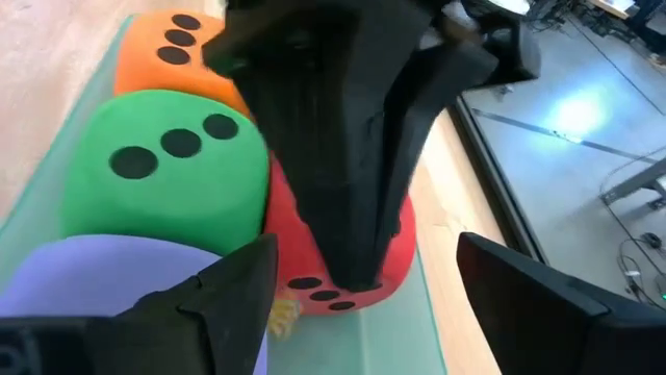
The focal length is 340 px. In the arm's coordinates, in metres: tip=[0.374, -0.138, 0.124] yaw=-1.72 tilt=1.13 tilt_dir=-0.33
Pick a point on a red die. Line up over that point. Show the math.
Red die: pixel (304, 279)
Where the gripper would land: (367, 248)
Gap right in the picture ≈ -0.004 m
Gap up in the picture ≈ 0.016 m, ignoring height (the point only appears below the landing spot because of the viewpoint)
Picture right, in the arm's axes = (cos(yaw), sin(yaw)) = (cos(-1.72), sin(-1.72)) = (-0.149, -0.989)
Picture up, in the arm's axes = (-sin(yaw), cos(yaw)) = (0.989, -0.149)
Move = gap right × picture right + gap up × picture up = -0.004 × (-0.149, -0.989) + 0.016 × (0.989, -0.149) = (0.016, 0.002) m
Goal = tip + move = (0.374, -0.138) + (0.016, 0.002) = (0.390, -0.136) m
Distance to move = √(0.016² + 0.002²) = 0.016 m
Lined up to begin with (within 0.02 m)? 0.016 < 0.02, so yes
